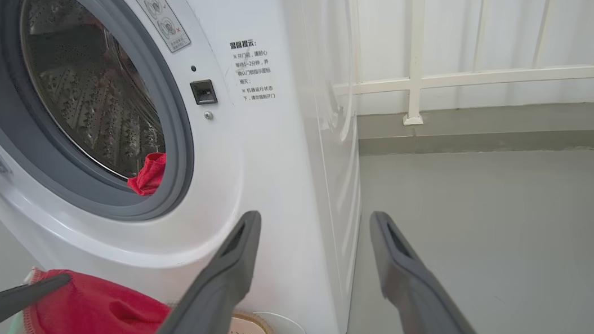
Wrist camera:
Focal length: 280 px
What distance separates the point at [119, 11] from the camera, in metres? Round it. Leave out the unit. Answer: 0.27
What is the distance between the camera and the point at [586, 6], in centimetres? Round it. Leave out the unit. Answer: 89
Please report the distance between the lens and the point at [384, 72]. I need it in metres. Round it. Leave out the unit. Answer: 1.19
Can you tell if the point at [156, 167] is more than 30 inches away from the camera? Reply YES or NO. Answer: NO.
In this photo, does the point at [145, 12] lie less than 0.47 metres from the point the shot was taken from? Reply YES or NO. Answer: YES.
